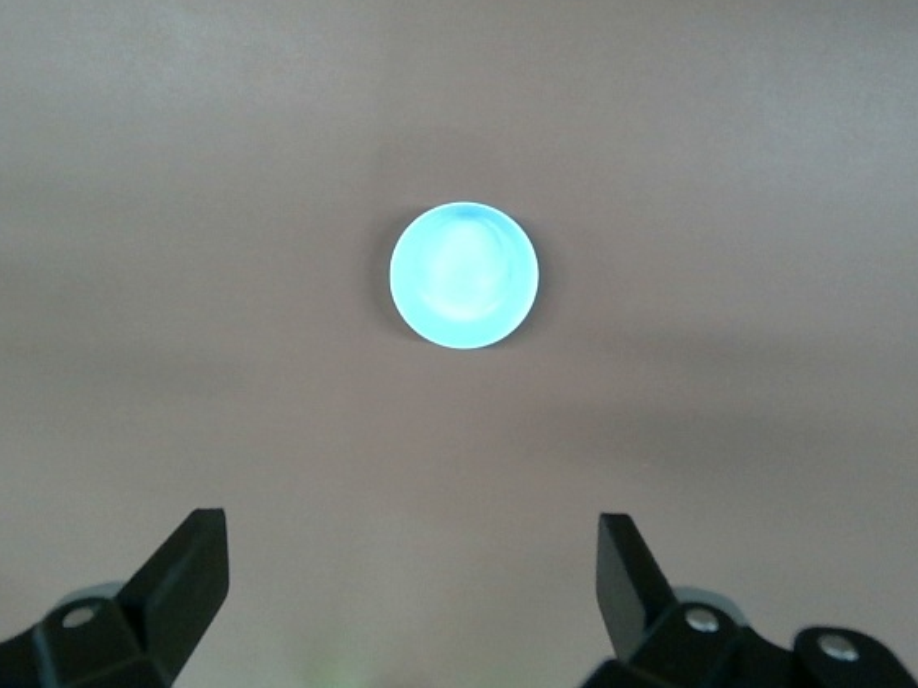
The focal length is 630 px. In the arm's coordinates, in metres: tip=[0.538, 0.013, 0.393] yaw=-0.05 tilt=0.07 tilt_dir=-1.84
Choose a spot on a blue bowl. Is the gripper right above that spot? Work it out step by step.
Blue bowl: at (464, 275)
Spot straight below the gripper: (449, 285)
Error right in the image ≈ 0.014 m
Error up in the image ≈ 0.010 m
Image right, in the arm's axes = (cos(yaw), sin(yaw)) = (cos(-0.05), sin(-0.05)) = (0.999, -0.050)
Image up, in the arm's axes = (-sin(yaw), cos(yaw)) = (0.050, 0.999)
Move = error right · image right + error up · image up = 0.014 · (0.999, -0.050) + 0.010 · (0.050, 0.999) = (0.014, 0.009) m
Goal = tip + move = (0.538, 0.013) + (0.014, 0.009) = (0.552, 0.022) m
Distance to move = √(0.014² + 0.009²) = 0.017 m
Lined up (within 0.02 m)? 0.017 < 0.02, so yes
